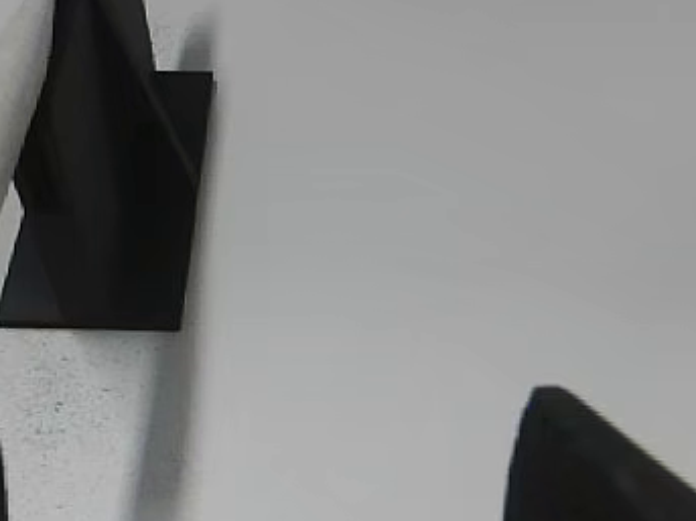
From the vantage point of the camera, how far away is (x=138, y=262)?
0.42 metres

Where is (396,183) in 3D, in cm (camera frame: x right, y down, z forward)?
(2.2, -3.5, 45.8)

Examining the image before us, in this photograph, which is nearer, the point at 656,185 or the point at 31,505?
the point at 31,505

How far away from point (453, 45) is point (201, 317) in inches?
8.05

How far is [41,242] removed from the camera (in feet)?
1.19

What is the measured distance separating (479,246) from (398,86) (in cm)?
10.6

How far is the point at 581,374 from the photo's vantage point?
1.307ft

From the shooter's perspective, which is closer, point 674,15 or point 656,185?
point 656,185

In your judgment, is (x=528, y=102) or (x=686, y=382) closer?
(x=686, y=382)

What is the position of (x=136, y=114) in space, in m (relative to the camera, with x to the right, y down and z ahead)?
(-0.089, -0.062, 0.415)

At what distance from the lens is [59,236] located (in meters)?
0.36

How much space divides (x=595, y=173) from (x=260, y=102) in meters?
0.16

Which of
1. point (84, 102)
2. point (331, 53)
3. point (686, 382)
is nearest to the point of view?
point (84, 102)

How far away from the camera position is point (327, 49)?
513 mm

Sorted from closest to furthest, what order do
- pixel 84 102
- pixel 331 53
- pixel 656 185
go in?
pixel 84 102, pixel 656 185, pixel 331 53

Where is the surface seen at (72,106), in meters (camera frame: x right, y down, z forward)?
(-0.096, -0.054, 0.341)

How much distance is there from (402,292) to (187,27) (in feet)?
0.66

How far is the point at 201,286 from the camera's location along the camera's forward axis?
1.377ft

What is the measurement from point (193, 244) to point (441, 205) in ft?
0.37

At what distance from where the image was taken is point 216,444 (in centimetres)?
37.5

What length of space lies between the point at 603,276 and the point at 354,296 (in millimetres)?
105

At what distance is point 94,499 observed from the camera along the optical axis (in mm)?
360

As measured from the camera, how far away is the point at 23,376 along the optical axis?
1.281ft
